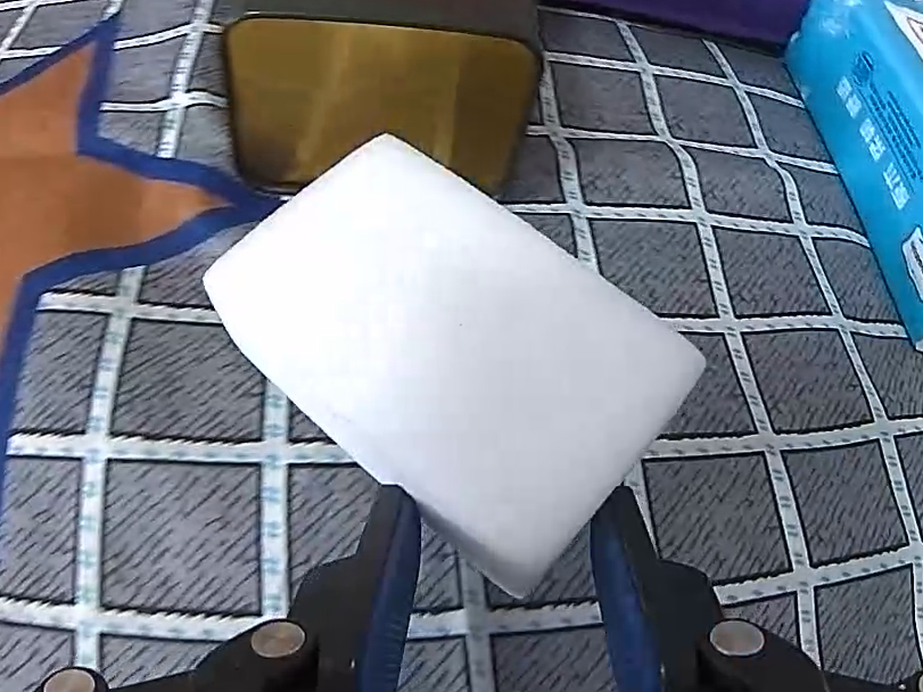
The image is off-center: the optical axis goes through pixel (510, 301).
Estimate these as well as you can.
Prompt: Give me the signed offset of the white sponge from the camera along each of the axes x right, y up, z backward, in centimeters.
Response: (-0.3, -0.7, -11.1)

